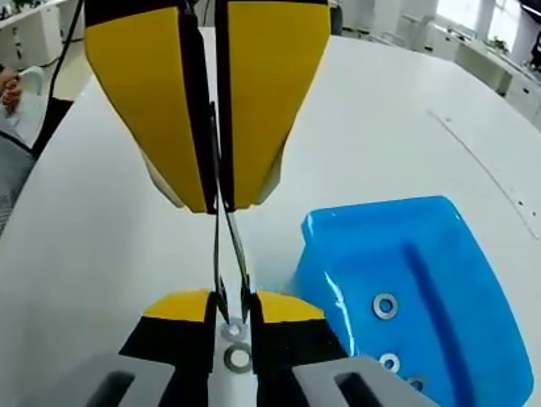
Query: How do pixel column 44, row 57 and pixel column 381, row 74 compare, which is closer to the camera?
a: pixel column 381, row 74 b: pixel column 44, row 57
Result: a
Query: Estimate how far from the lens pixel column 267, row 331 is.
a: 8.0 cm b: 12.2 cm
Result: a
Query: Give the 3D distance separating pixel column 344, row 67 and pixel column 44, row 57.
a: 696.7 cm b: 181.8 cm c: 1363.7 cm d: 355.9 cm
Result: d
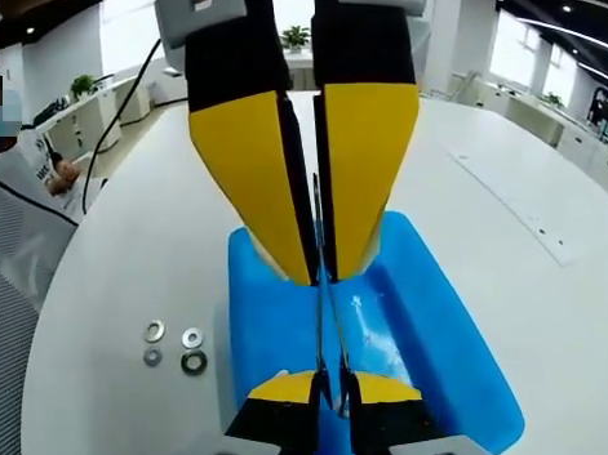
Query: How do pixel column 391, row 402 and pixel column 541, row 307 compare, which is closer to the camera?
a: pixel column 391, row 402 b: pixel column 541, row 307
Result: a
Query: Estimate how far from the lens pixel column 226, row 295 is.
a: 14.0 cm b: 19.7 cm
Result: b
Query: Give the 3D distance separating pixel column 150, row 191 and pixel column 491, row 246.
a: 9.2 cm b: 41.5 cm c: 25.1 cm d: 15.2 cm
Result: b
